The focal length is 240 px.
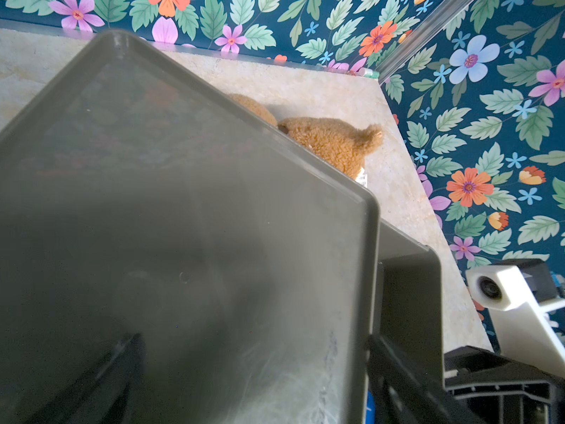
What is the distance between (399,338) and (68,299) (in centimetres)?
28.8

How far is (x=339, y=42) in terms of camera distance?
0.572 meters

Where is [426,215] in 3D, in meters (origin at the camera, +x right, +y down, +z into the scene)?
(0.354, 0.007, 0.629)

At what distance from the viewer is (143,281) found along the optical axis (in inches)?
3.76

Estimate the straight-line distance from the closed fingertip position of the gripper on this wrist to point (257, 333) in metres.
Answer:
0.020

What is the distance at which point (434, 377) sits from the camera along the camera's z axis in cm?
21.8

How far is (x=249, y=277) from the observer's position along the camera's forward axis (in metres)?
0.120

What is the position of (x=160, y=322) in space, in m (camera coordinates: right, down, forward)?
(-0.052, 0.044, 0.095)

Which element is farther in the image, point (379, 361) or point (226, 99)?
point (226, 99)

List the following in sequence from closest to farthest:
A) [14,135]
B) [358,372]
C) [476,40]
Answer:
[14,135], [358,372], [476,40]

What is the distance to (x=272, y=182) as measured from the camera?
0.143 metres

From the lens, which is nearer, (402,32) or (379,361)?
(379,361)

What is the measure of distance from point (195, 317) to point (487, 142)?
722 mm

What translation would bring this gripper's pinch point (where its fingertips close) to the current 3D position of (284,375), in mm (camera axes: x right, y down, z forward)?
(10, 24, 21)

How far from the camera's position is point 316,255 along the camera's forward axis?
14.6 cm

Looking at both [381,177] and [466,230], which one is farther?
[466,230]

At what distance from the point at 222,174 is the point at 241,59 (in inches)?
17.28

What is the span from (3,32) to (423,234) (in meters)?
0.807

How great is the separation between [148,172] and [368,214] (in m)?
0.146

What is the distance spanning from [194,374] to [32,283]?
7.0 centimetres

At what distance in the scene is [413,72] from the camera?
0.674m

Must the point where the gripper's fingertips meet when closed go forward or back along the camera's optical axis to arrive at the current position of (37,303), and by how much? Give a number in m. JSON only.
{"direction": "back", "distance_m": 0.018}

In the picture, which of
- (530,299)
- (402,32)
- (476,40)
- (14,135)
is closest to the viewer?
(14,135)

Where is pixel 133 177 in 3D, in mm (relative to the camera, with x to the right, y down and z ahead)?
(-70, -15, 105)

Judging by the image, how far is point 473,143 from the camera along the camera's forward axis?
0.605 metres

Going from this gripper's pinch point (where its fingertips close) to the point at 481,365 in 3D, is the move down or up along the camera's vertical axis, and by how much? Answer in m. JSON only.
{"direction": "down", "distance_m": 0.068}

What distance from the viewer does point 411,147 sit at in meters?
0.708
